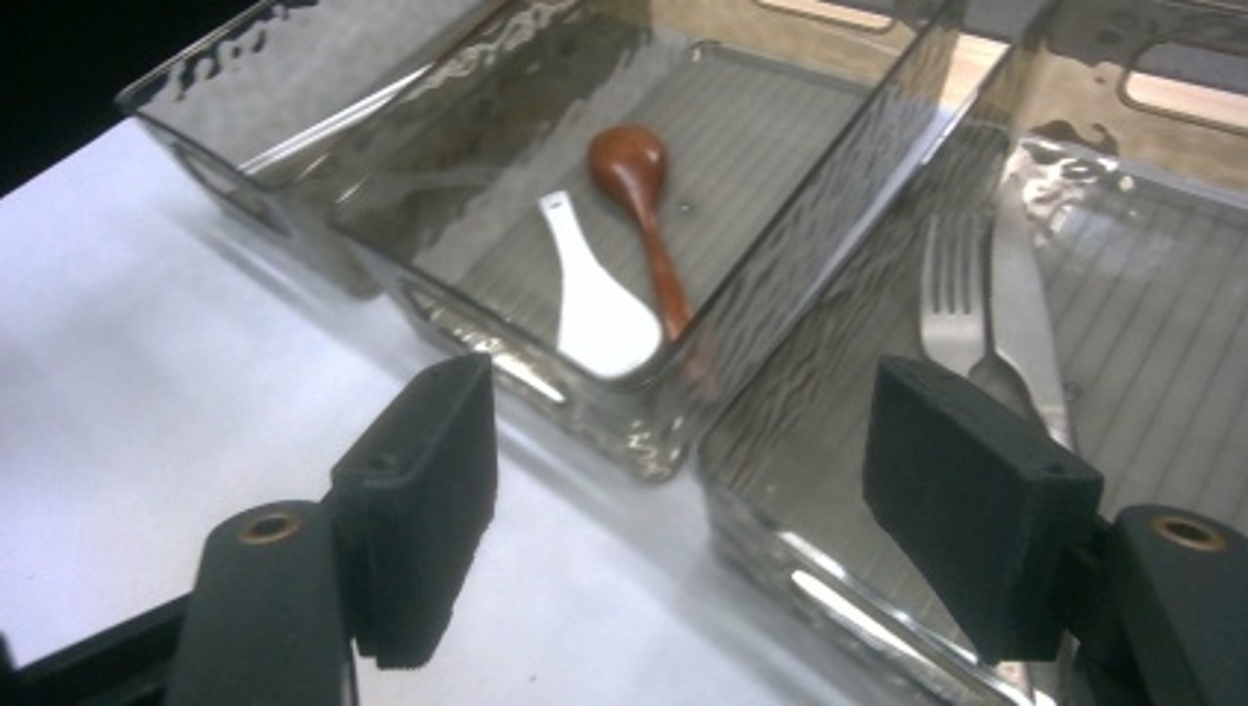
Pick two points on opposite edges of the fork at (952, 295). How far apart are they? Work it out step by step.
Actual size ≈ 2.6 cm
Edge pixels: (921, 297), (983, 294)
Apparent size = √((983 − 921)² + (297 − 294)²) = 62 px
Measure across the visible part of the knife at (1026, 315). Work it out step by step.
Actual size ≈ 2.3 cm
Edge pixels: (992, 322), (1047, 311)
Apparent size = √((1047 − 992)² + (322 − 311)²) = 56 px
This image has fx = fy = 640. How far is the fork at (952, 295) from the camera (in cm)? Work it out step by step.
Distance = focal length × actual size / apparent size = 640 × 2.6 / 62 = 26.8 cm
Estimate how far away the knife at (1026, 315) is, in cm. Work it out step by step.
Distance = focal length × actual size / apparent size = 640 × 2.3 / 56 = 26.3 cm
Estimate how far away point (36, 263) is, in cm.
38.6
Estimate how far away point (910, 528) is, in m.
0.090
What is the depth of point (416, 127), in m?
0.293
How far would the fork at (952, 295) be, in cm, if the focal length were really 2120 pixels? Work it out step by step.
Distance = focal length × actual size / apparent size = 2120 × 2.6 / 62 = 88.9 cm
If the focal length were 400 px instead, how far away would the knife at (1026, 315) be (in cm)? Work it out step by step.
Distance = focal length × actual size / apparent size = 400 × 2.3 / 56 = 16.4 cm
